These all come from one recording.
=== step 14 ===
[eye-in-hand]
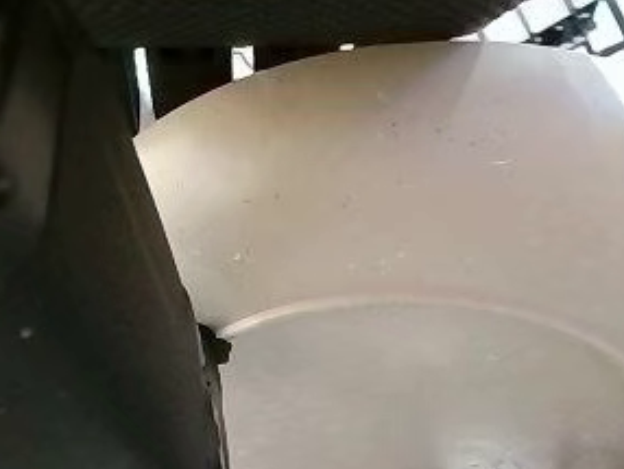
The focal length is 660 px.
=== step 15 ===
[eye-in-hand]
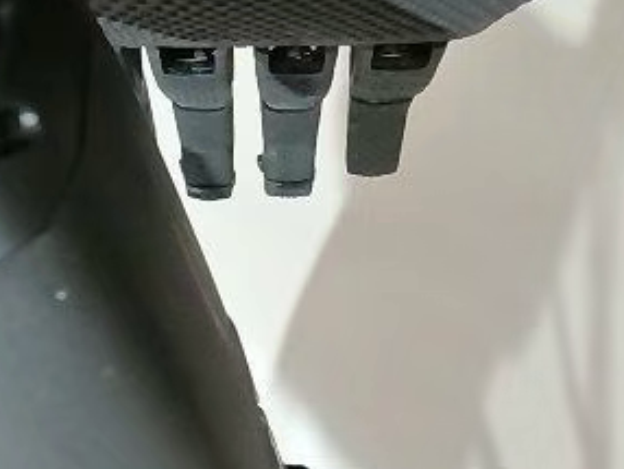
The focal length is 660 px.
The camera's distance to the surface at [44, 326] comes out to 56 millimetres.
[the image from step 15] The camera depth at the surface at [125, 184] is 61 millimetres.
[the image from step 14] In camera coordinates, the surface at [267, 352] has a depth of 115 millimetres.
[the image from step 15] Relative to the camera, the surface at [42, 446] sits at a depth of 61 millimetres.
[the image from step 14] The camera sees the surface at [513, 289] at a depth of 108 millimetres.
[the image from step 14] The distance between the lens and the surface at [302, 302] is 106 millimetres.
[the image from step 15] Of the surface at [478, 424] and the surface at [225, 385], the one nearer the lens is the surface at [225, 385].
